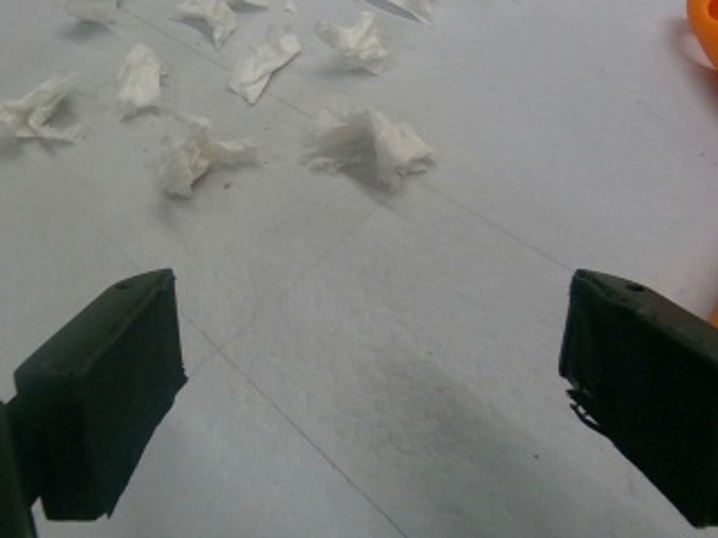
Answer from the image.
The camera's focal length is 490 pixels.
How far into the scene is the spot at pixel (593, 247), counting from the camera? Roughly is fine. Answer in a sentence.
The range from the camera to the spot at pixel (593, 247) is 16 cm.
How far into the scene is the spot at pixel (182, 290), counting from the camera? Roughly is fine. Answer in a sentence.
The range from the camera to the spot at pixel (182, 290) is 16 cm.
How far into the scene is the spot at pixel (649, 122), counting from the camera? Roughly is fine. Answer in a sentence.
The range from the camera to the spot at pixel (649, 122) is 19 cm.
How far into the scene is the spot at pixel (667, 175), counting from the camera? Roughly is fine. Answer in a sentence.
The range from the camera to the spot at pixel (667, 175) is 18 cm.
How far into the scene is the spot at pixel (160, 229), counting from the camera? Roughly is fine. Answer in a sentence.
The range from the camera to the spot at pixel (160, 229) is 17 cm.
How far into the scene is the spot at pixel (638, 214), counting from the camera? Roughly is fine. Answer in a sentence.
The range from the camera to the spot at pixel (638, 214) is 17 cm.
